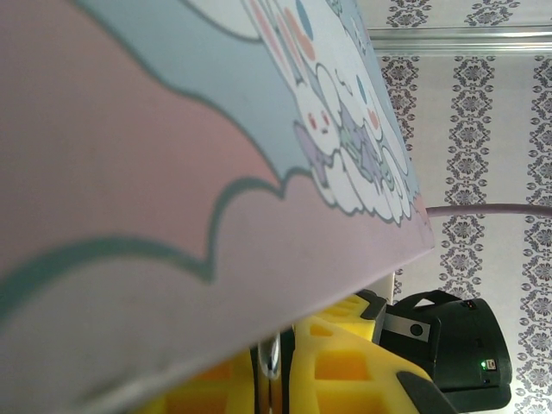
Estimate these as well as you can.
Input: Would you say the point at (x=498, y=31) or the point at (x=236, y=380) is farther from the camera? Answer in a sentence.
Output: The point at (x=498, y=31) sits farther back.
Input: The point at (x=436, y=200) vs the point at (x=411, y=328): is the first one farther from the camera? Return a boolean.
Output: true
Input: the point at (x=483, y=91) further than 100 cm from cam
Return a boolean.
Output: false
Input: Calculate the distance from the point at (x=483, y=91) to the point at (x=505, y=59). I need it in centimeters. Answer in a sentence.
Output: It comes to 7.2 cm.
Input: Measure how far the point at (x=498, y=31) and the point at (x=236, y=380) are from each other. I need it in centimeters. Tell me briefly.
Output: Around 78.2 cm, point to point.
